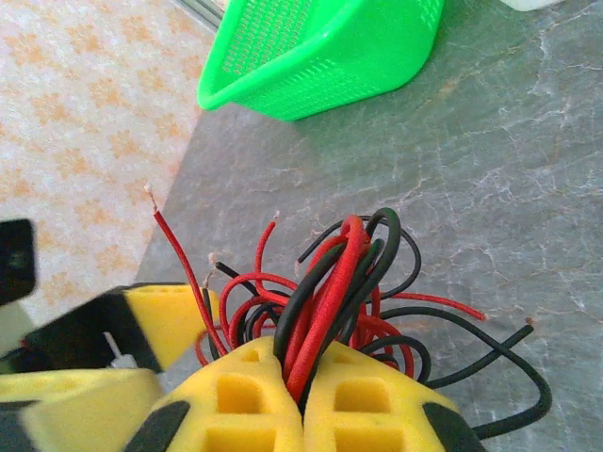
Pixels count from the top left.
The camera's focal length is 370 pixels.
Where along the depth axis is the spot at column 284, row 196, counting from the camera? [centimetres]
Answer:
~37.5 centimetres
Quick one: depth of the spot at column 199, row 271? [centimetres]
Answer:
~45.8 centimetres
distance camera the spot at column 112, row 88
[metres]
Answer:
~0.683 metres
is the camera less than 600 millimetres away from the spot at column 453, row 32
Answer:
yes
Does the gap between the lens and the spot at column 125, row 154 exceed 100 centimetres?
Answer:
no
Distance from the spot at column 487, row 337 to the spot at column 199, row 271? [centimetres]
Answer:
~35.7 centimetres
